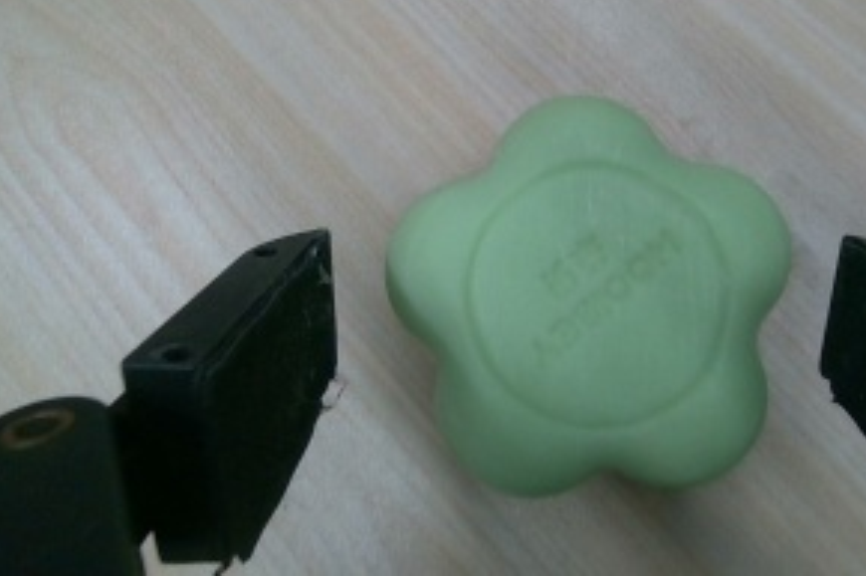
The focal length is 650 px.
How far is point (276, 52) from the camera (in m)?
0.14
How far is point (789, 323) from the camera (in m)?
0.13
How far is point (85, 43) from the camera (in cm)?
14.1
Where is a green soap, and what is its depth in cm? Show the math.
Pixel: (589, 267)
Edge pixels: (389, 296), (777, 296)
Apparent span = 777 - 389 = 388 px
Actual span: about 6.1 cm
Depth = focal length * actual span / apparent span = 650 * 6.1 / 388 = 10.2 cm
